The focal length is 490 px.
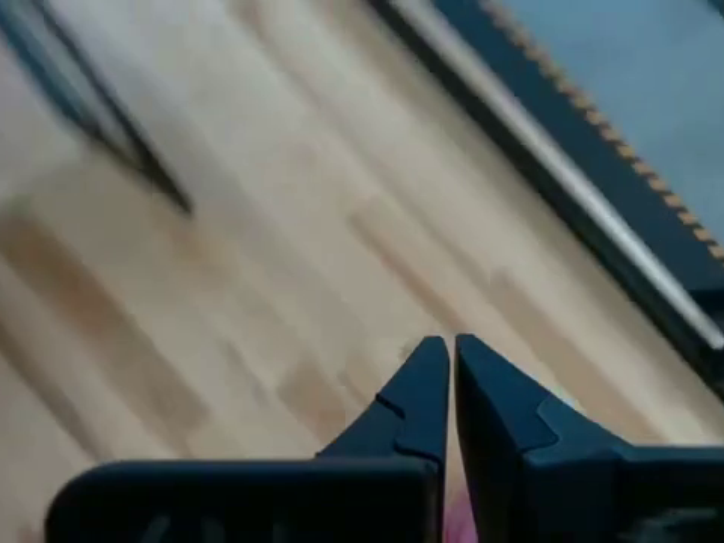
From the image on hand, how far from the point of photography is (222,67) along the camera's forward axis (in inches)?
16.89

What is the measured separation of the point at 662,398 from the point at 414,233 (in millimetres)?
260

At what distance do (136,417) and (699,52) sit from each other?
177.9 centimetres

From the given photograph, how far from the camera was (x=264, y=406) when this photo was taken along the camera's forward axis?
391 millimetres

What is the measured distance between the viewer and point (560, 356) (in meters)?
0.404

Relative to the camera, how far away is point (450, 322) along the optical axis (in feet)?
1.328

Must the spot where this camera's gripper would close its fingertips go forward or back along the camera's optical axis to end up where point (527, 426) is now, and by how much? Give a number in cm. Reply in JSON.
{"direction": "back", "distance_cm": 4.4}

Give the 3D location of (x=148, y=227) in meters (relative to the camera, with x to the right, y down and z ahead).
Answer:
(-0.171, -0.036, 0.407)

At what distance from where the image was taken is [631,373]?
40.3 cm

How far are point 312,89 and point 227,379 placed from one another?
0.253m

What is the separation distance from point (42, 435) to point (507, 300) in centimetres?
37.6

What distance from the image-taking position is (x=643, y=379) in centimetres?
40.3

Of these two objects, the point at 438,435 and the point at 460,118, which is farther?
the point at 460,118

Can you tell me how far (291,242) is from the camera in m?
0.410

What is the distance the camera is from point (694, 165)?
4.480 ft

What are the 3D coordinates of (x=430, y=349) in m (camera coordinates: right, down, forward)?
(0.013, 0.015, 0.093)

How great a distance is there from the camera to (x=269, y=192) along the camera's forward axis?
415 millimetres

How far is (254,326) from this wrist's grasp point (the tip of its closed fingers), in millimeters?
311

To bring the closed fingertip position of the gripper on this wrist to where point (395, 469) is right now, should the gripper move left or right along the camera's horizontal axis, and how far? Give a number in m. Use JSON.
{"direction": "left", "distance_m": 0.017}

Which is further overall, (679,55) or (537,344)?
(679,55)

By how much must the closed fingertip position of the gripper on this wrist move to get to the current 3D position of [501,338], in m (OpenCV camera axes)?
(0.098, 0.038, 0.296)

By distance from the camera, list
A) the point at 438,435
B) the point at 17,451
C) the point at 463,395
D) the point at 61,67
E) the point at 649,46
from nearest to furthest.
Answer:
the point at 438,435 < the point at 463,395 < the point at 17,451 < the point at 61,67 < the point at 649,46

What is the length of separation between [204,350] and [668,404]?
1.290ft

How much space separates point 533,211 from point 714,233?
50.23 inches

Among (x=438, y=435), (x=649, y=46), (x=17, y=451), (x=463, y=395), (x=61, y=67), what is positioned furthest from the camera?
(x=649, y=46)

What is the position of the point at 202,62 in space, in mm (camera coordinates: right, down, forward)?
(-135, -179, 429)
